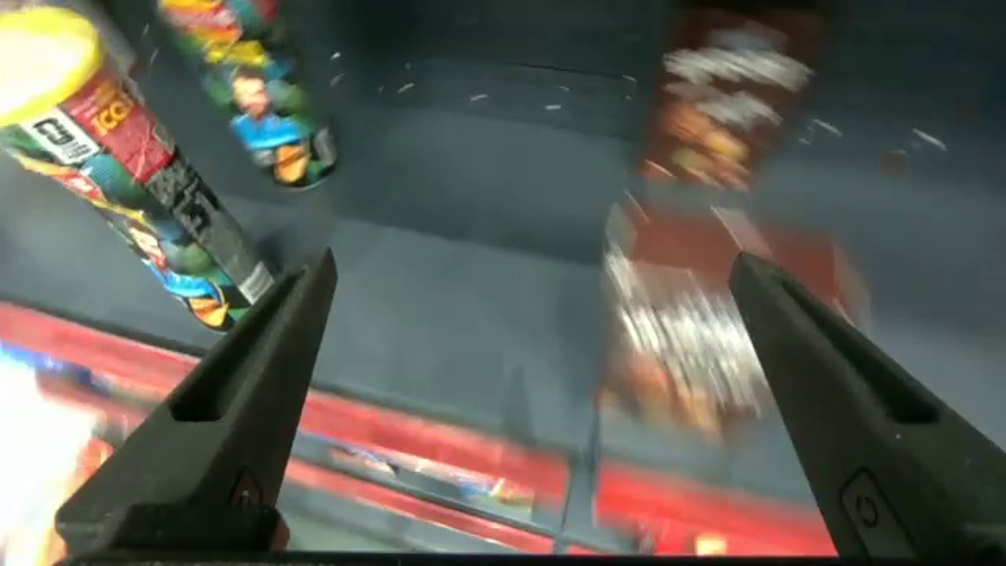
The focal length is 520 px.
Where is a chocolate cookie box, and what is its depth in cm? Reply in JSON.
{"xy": [734, 76], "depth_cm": 35.5}
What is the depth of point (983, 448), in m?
0.07
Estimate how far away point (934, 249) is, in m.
0.40
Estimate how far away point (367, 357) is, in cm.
36.1
